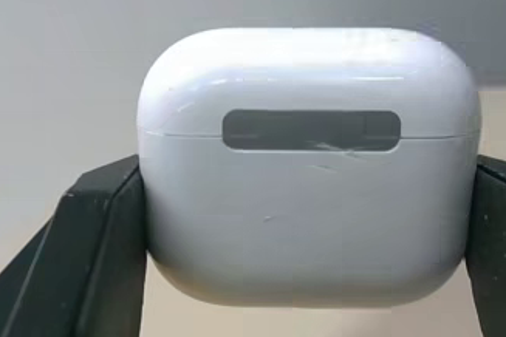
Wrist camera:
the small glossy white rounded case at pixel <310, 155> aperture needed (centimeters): 4.7
